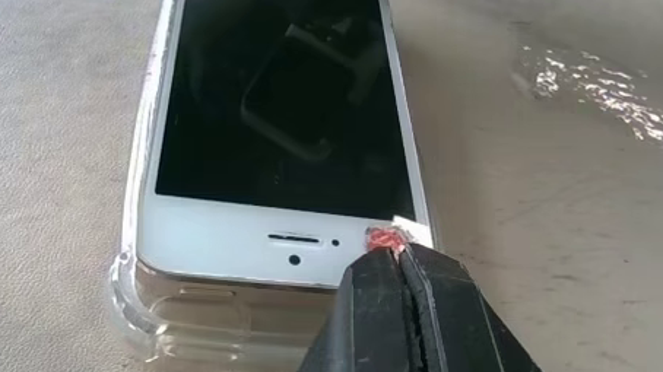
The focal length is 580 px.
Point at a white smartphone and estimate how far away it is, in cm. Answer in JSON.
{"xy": [244, 194], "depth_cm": 11.1}
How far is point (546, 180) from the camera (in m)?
0.15
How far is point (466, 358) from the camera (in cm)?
6.4
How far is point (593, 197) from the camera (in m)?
0.16
